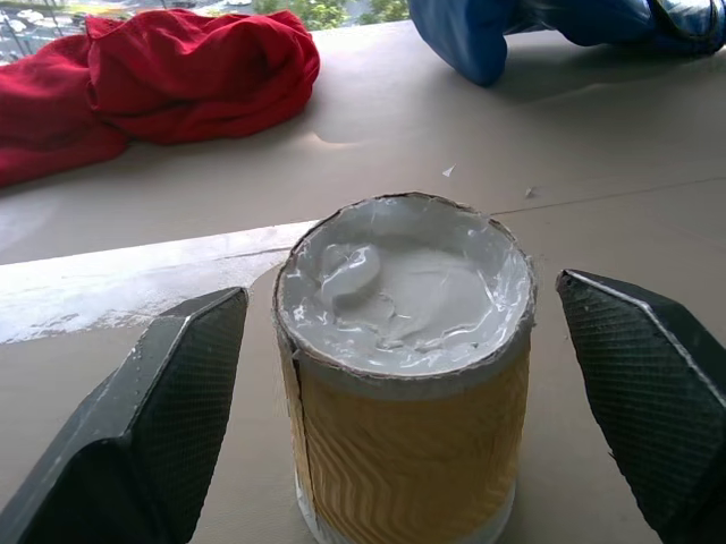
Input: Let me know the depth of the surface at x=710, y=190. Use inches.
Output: 9.8 in.
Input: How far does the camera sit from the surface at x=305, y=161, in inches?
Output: 12.6 in.
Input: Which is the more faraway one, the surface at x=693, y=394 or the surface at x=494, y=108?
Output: The surface at x=494, y=108.
